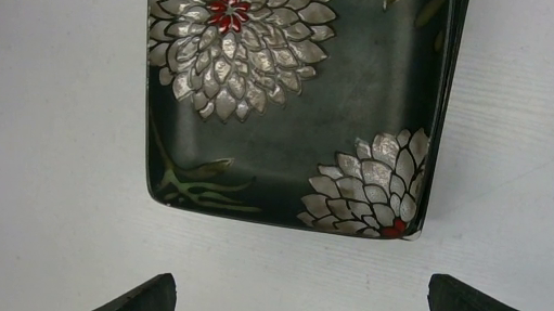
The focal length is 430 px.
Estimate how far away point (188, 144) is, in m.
0.299
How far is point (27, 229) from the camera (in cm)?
42.4
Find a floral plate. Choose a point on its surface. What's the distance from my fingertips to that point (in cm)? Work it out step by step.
Where the fingertips would meet: at (299, 285), depth: about 14.9 cm
Floral plate: at (291, 96), depth: about 27.7 cm
Forward = object depth - fingertip depth = 27.7 - 14.9 = 12.8 cm
Right of the fingertips: about -0.7 cm
Down from the fingertips: about -10.2 cm
Straight-line distance = sqrt(forward^2 + right^2 + down^2) = sqrt(12.8^2 + (-0.7)^2 + (-10.2)^2) = 16.4 cm
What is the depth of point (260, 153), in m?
0.287
